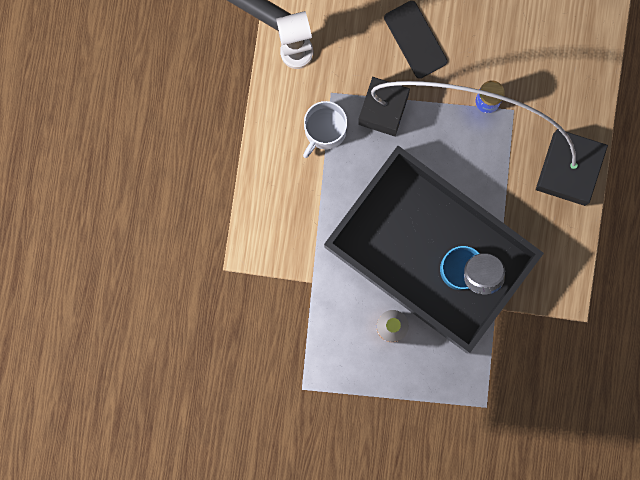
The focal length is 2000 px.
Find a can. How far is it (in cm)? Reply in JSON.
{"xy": [484, 273], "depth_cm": 415.2}
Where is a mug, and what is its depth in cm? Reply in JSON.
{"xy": [324, 126], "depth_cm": 430.9}
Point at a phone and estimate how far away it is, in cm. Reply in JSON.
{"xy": [415, 39], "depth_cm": 431.5}
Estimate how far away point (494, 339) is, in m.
5.04
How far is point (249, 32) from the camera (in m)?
5.10
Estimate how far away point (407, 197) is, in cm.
429.7
